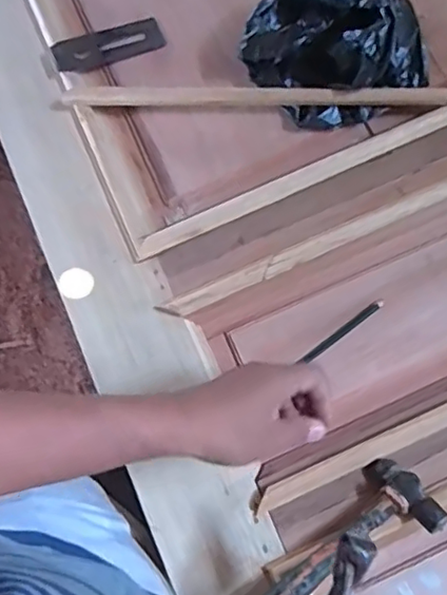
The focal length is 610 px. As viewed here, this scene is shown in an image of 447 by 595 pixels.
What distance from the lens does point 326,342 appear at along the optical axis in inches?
25.42

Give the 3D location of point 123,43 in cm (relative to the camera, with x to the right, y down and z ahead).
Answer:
(-12.0, -30.9, 77.0)

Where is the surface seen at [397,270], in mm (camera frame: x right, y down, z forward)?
(190, -29, 655)

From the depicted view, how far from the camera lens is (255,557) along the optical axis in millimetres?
590

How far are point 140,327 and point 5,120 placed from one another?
31.8 centimetres

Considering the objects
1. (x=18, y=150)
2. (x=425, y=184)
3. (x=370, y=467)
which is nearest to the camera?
(x=370, y=467)

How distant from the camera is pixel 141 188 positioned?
0.732m

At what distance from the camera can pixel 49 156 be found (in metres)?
0.746

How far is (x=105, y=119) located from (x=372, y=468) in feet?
1.625

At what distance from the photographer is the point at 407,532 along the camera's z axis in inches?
23.31

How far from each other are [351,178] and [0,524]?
0.498m

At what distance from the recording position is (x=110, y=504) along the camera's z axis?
0.653 meters

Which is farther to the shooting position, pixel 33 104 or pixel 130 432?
pixel 33 104

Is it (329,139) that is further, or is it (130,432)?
(329,139)

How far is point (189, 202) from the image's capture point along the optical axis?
0.712 metres

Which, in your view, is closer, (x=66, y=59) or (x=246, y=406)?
(x=246, y=406)

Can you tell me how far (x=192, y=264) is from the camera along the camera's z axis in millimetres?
681

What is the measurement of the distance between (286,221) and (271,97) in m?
0.144

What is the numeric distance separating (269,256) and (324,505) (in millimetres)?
260

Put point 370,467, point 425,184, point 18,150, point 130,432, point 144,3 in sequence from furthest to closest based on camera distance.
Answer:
1. point 144,3
2. point 18,150
3. point 425,184
4. point 370,467
5. point 130,432

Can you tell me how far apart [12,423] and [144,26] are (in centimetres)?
54.6

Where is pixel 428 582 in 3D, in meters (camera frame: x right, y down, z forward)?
(0.198, 0.276, 0.574)

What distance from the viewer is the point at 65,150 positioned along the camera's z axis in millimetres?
746
